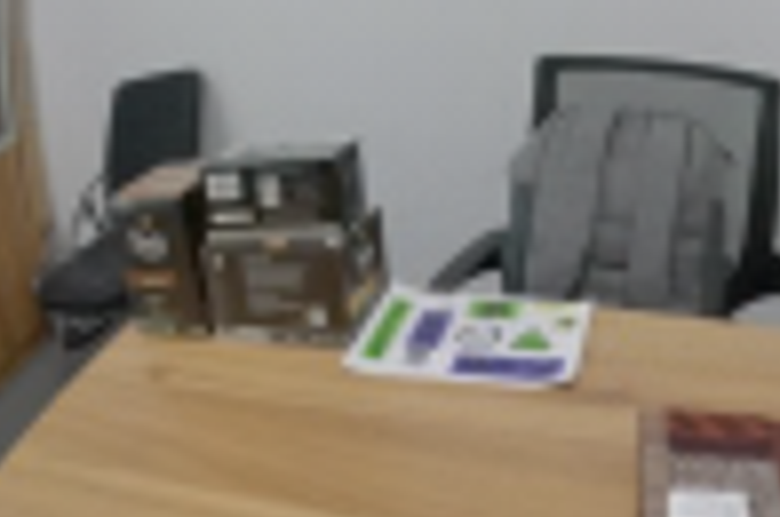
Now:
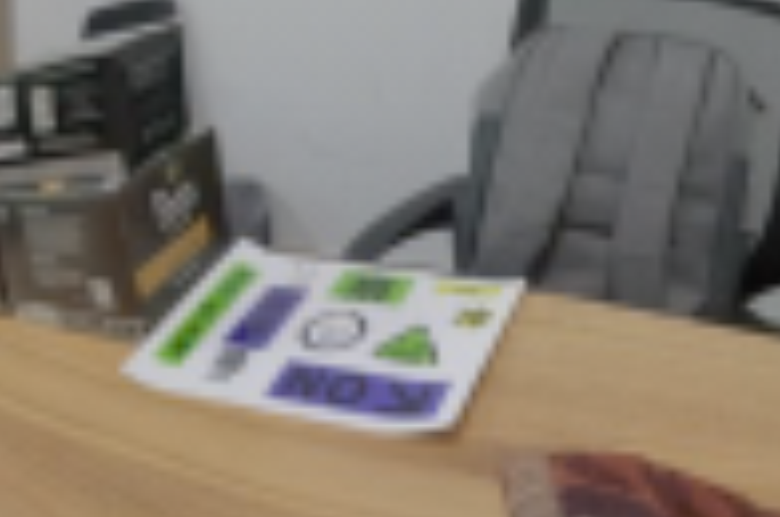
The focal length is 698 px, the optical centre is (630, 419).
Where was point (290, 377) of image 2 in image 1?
[461, 362]
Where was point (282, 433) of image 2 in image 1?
[468, 392]
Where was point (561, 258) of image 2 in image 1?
[589, 288]
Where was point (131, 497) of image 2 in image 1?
[378, 431]
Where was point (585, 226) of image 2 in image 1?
[605, 264]
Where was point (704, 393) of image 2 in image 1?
[710, 358]
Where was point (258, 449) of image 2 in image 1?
[457, 400]
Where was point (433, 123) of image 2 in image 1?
[449, 180]
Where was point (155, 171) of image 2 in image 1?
[353, 235]
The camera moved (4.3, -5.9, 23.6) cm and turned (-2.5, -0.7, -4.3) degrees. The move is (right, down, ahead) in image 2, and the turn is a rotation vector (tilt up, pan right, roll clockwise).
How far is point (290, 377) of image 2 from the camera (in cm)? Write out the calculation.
Match in image 1: (461, 362)
Lens distortion: too large to triangulate
Depth by eye: about 31.6 cm
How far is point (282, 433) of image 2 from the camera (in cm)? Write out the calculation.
Match in image 1: (468, 392)
Lens distortion: too large to triangulate
Depth by eye: about 28.7 cm
